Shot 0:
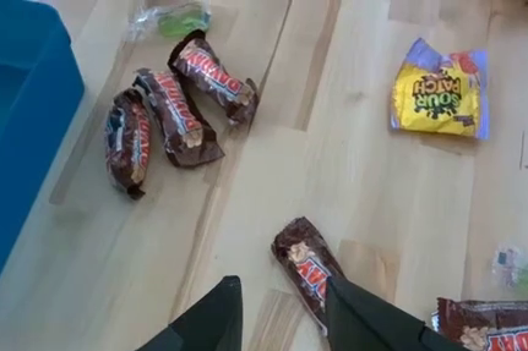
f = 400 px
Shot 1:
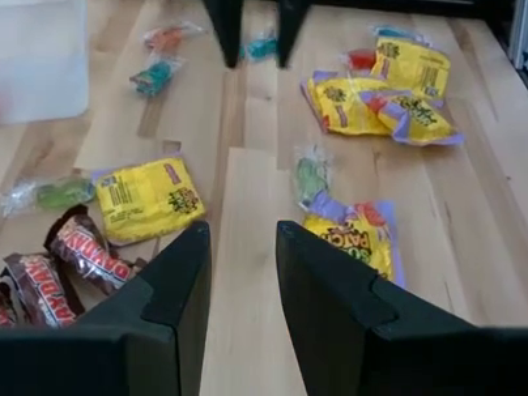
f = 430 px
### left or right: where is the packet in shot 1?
left

